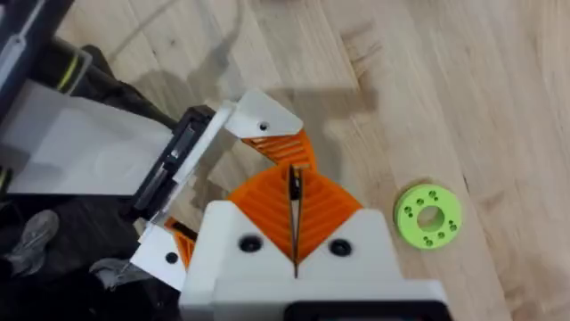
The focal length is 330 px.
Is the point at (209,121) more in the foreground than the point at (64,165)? nope
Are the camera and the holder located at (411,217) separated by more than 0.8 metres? nope
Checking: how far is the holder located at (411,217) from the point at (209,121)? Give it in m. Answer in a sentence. The distance of the holder located at (411,217) from the point at (209,121) is about 0.316 metres.
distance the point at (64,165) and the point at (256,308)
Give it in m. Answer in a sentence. A straight line from the point at (64,165) to the point at (256,308) would be 0.143 metres long.
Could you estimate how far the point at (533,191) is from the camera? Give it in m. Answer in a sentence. Measured from the camera, the point at (533,191) is 0.456 metres away.
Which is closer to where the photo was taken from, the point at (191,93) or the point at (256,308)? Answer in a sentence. Weighing the point at (191,93) against the point at (256,308) for camera distance, the nearer is the point at (256,308).
